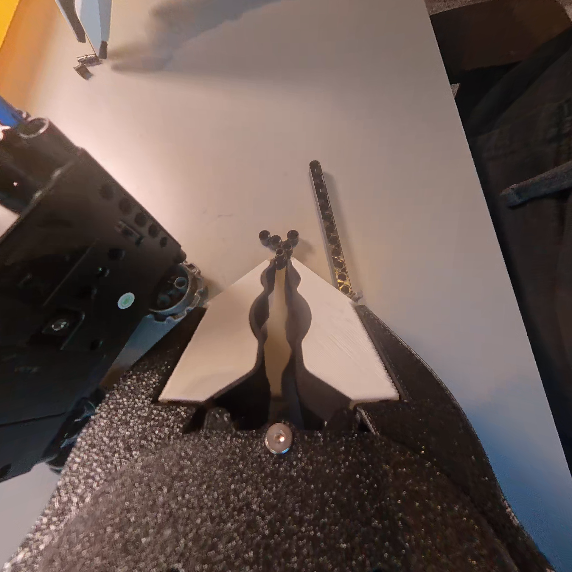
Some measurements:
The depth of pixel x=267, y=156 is 6.9 inches.
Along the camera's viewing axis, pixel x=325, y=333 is 3.3 inches out.
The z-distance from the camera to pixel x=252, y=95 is 7.5 inches.
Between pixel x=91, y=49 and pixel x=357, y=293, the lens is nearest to pixel x=357, y=293.
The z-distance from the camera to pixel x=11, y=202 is 2.5 inches.
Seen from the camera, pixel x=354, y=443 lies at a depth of 2.0 inches.
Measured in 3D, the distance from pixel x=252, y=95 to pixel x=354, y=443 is 9.3 inches.
